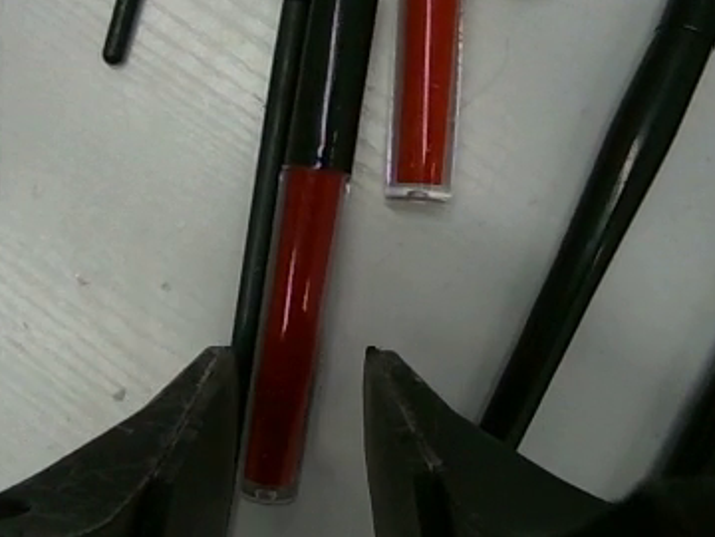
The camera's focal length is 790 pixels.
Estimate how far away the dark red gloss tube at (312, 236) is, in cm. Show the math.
True size: about 1.1 cm
Endpoints: (276, 230), (333, 240)
Size in the image = sqrt((333 - 276)^2 + (240 - 230)^2) = 58 px
Distance = focal length * true size / size in the image = 790 * 1.1 / 58 = 15.0 cm
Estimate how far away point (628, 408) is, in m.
0.158
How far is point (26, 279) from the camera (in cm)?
16.1
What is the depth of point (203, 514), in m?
0.100
